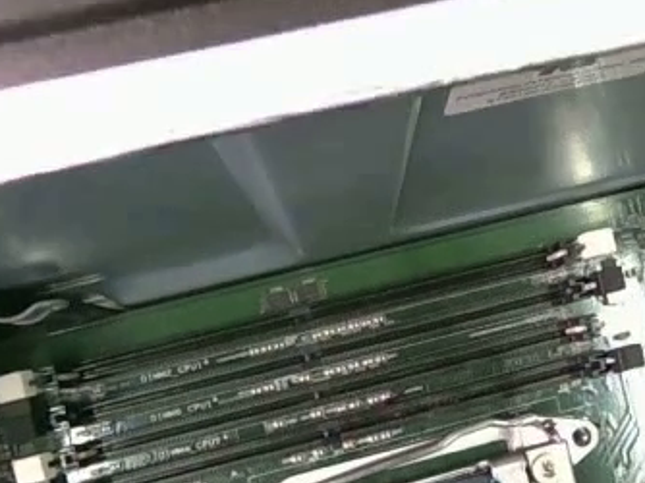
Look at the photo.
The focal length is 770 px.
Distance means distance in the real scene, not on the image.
Measured point to point, the spot at x=632, y=223 and the spot at x=362, y=145 are 4.8 inches apart.
A straight line from the spot at x=273, y=255 to the spot at x=410, y=143 would be 3.0 inches long.
Relative to the camera, the spot at x=450, y=159 sits at a depth of 5.3 inches.
Comparing the spot at x=362, y=145 with the spot at x=433, y=482, the object at greater depth is the spot at x=433, y=482.
The depth of the spot at x=632, y=223 is 8.2 inches.
Measured in 3D, the distance from the spot at x=450, y=159 to the spot at x=95, y=414 is 4.7 inches.
